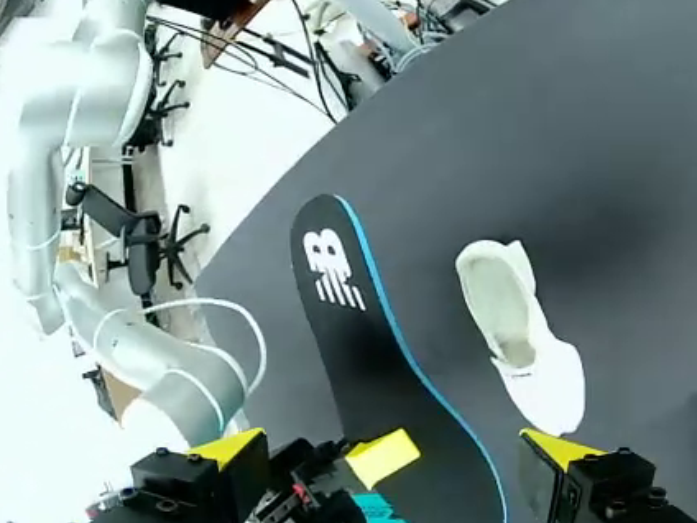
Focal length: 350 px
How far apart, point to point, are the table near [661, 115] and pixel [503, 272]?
around 13.4 inches
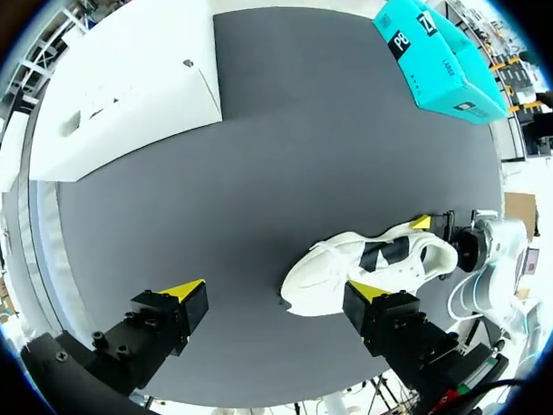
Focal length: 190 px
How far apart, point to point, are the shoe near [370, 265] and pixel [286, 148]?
around 8.1 inches
